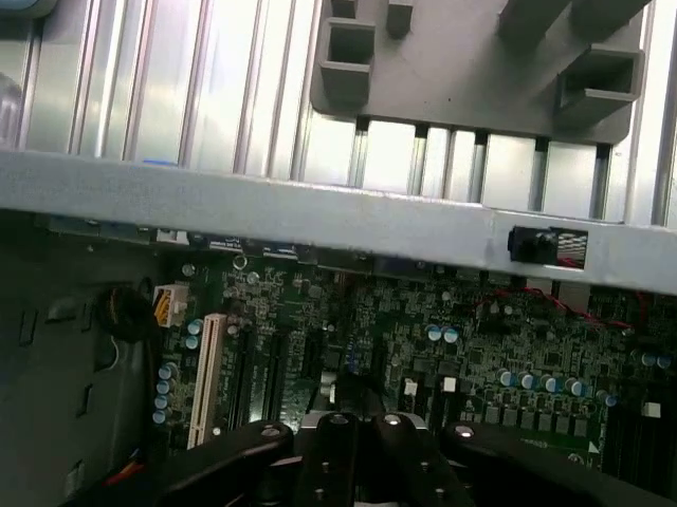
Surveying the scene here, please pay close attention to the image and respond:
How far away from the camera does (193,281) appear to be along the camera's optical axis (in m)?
0.262

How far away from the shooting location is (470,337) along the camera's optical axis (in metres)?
0.251

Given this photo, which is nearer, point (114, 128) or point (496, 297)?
point (496, 297)

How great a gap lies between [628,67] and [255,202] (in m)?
0.240

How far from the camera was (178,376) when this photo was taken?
259 mm

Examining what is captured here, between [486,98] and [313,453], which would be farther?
[486,98]

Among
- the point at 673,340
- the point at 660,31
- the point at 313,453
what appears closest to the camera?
the point at 313,453

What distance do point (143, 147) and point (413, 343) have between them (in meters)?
0.222

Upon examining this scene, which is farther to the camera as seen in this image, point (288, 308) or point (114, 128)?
point (114, 128)

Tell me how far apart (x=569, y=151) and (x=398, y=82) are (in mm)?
121

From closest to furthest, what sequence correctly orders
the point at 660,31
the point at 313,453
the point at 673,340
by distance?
the point at 313,453 → the point at 673,340 → the point at 660,31

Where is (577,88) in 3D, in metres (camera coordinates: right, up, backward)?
(0.150, 0.107, -0.258)

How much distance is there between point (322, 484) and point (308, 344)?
0.576 ft

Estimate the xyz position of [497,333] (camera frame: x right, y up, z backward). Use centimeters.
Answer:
(9.6, -4.5, -24.9)

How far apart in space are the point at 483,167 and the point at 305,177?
4.66 inches

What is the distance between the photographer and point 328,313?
0.843 ft

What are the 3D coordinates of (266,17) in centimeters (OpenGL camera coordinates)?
(-4.9, 16.5, -28.3)

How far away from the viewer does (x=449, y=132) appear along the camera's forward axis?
276 millimetres

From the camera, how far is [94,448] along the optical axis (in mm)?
217

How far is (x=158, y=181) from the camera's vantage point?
110mm

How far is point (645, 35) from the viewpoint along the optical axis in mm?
273

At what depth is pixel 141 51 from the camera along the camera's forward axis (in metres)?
0.286

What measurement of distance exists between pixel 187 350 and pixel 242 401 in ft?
0.154
